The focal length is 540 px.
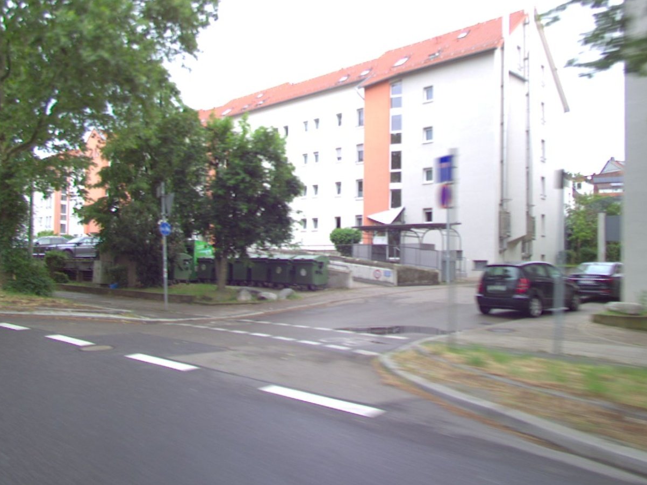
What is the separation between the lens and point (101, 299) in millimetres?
22255

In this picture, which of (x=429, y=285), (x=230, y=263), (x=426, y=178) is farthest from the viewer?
(x=426, y=178)

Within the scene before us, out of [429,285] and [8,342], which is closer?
[8,342]

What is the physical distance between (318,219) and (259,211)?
946 inches

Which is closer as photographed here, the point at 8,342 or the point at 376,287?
the point at 8,342

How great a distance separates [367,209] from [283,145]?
20.8m

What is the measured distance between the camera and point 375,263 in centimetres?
3035

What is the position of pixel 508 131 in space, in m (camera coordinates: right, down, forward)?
(11.65, -6.82, 33.61)

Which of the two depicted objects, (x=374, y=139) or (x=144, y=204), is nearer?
(x=144, y=204)

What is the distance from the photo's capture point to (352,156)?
4130 cm

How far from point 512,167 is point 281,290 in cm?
1827

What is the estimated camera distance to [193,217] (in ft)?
64.7

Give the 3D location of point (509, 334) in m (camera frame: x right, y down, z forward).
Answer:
(4.08, 1.95, 11.66)

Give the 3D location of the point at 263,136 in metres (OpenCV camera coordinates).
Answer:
(-2.08, -3.59, 18.67)

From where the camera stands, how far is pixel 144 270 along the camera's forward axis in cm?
2343

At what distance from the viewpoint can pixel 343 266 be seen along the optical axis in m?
26.8

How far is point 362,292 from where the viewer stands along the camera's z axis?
860 inches

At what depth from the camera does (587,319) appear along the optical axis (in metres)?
13.9

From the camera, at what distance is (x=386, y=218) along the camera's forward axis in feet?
120

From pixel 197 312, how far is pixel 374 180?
2305 cm

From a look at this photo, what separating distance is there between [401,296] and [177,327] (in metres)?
10.9

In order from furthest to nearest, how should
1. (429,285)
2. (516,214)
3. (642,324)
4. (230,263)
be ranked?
(516,214), (429,285), (230,263), (642,324)

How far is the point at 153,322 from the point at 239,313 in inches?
118
